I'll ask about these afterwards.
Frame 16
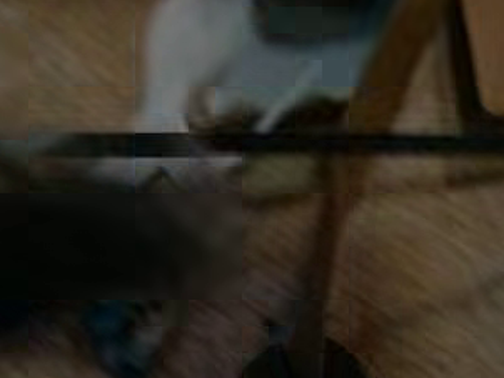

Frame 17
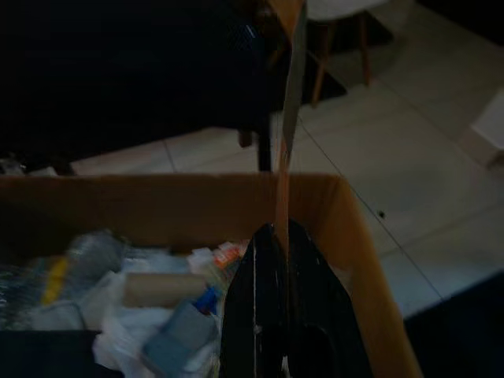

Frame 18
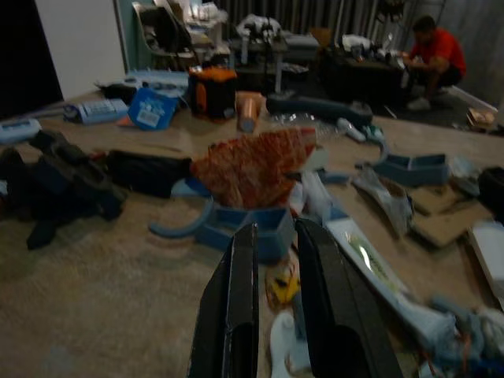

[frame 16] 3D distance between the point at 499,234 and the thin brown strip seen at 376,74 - 1.6in
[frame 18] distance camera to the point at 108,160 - 15.2in
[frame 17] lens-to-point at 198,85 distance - 16.6in
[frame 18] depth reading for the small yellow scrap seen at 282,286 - 10.5in
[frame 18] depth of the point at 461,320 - 9.6in
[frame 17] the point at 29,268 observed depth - 16.3in
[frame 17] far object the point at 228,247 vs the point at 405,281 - The point at 405,281
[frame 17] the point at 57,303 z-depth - 15.0in
